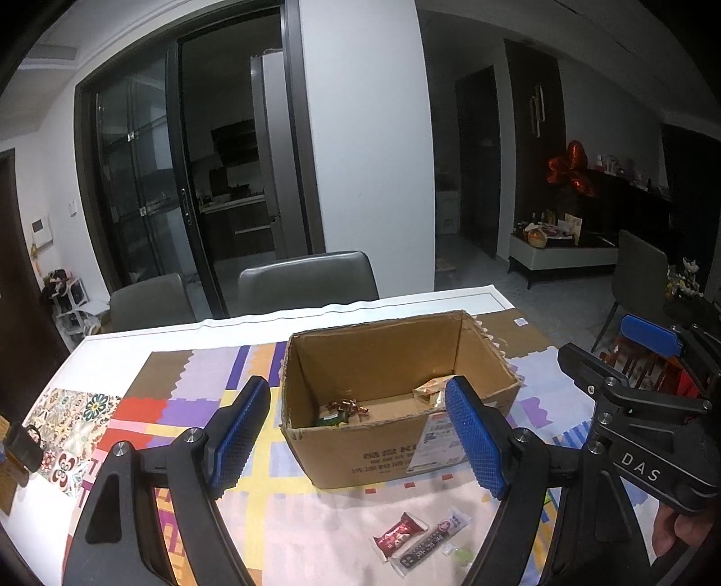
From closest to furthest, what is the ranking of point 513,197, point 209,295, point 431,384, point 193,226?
point 431,384
point 193,226
point 209,295
point 513,197

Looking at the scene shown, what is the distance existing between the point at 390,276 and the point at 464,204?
92.31 inches

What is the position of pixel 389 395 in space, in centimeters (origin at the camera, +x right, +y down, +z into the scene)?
(5.1, 13.9, 41.8)

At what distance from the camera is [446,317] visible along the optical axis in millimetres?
356

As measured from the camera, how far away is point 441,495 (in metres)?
0.276

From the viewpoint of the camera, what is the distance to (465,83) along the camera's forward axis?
2285 millimetres

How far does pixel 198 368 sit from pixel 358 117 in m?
1.230

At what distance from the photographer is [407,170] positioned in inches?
49.33

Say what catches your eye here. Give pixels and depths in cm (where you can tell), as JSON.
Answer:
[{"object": "open cardboard box", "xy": [388, 451], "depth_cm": 25.3}, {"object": "dark bar wrapper", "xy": [431, 543]}, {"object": "beige snack packet", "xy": [431, 389], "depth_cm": 37.5}, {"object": "red packet", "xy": [399, 534], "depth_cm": 22.5}]

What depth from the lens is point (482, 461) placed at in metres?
0.080

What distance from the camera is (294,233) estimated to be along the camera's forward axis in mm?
1521

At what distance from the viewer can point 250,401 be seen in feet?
0.336

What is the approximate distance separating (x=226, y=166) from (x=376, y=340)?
3723 millimetres

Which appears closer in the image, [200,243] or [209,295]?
[200,243]

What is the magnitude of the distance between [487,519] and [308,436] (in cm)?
24.4

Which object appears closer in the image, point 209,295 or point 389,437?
point 389,437

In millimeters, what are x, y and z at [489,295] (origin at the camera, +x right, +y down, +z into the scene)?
(355, -30, 688)

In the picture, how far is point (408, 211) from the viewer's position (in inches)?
53.57
